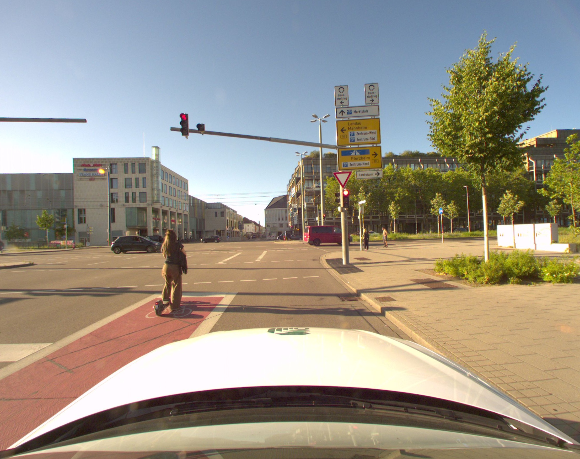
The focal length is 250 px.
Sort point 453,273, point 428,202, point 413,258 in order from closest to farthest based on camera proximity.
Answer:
point 453,273, point 413,258, point 428,202

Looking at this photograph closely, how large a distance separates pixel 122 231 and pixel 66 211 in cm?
1355

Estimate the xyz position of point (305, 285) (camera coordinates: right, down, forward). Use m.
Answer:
(0.42, 1.56, 7.11)

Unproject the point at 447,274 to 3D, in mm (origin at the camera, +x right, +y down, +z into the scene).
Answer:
(4631, 1308, 7560)

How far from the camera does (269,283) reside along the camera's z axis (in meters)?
7.66

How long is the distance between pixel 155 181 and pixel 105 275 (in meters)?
59.9

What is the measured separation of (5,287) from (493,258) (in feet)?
48.2

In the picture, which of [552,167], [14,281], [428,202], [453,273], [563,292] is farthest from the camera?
[428,202]

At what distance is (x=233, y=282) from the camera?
304 inches

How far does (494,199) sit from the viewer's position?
6140 centimetres

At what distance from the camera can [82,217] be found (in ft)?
196

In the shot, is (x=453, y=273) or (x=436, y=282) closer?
(x=436, y=282)

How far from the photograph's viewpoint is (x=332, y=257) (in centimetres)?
1428

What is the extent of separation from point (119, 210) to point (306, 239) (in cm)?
5592

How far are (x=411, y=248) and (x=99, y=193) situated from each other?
69.0 metres

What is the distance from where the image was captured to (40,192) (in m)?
58.6

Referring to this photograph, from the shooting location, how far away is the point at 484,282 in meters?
6.31

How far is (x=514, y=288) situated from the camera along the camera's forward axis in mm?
5565

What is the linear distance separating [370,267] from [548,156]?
9421cm

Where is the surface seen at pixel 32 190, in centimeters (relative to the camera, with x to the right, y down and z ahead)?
(-6062, -908, 5863)

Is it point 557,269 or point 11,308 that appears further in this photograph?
point 557,269

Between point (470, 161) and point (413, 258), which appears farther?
point (413, 258)

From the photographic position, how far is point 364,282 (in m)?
7.20
